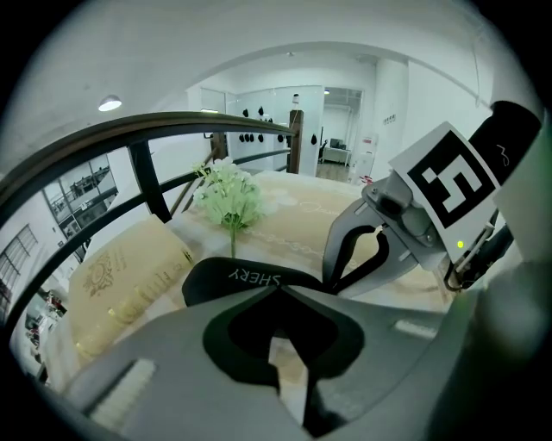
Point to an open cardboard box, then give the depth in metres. No open cardboard box visible
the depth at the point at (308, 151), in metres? 3.047
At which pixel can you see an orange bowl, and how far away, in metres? Not visible
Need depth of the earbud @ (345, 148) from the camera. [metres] No earbud in this image
